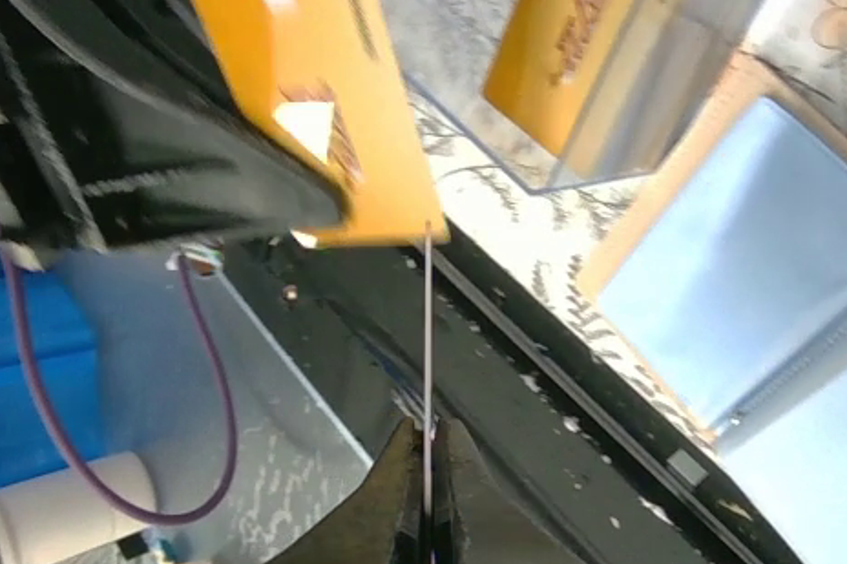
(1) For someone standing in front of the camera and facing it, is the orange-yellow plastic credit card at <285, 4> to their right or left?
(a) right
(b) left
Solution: a
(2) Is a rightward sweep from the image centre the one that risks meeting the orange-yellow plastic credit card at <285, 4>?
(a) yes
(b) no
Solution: b
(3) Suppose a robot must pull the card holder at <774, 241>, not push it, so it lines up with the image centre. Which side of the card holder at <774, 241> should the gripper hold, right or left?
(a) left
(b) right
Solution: a
